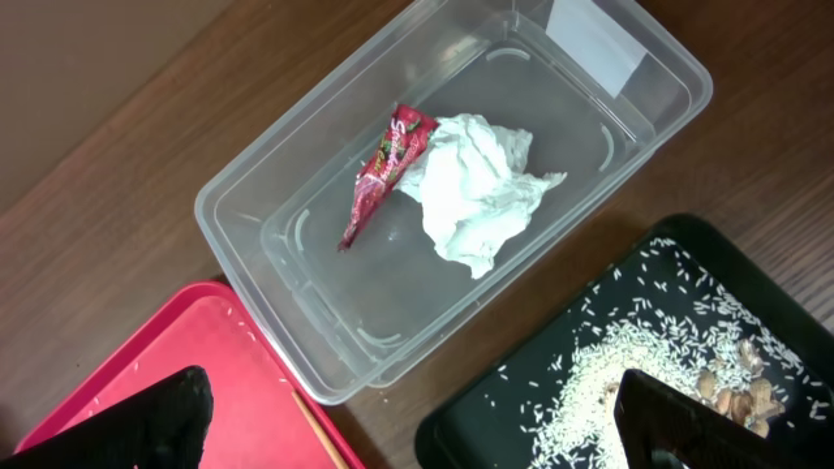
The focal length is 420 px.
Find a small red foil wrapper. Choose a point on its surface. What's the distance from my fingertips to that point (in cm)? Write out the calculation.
Where the fingertips would meet: pixel (412, 388), depth ≈ 9.5 cm
Small red foil wrapper: pixel (404, 143), depth ≈ 35.5 cm
Forward = object depth - fingertip depth = 35.5 - 9.5 = 26.0 cm
Right of the fingertips ≈ -0.7 cm
Down from the fingertips ≈ -11.0 cm
Total distance = sqrt(forward^2 + right^2 + down^2) = sqrt(26.0^2 + (-0.7)^2 + (-11.0)^2) = 28.2 cm
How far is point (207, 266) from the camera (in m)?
0.414
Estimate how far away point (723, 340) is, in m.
0.319
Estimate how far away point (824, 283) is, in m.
0.313
